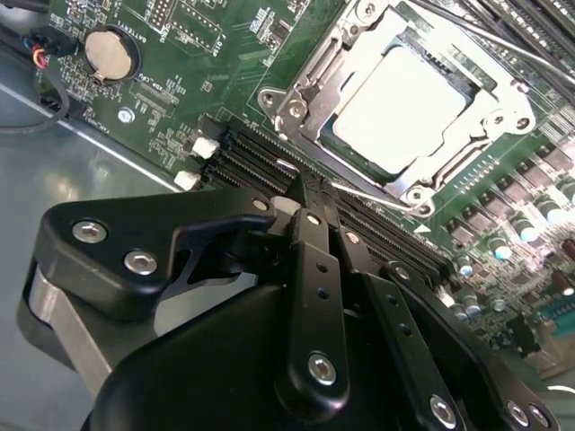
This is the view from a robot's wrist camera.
range to the cpu cover @ 346,67 = 14.0 cm
range to point 451,297 = 18.8 cm
range to the coin battery @ 112,53 = 14.8 cm
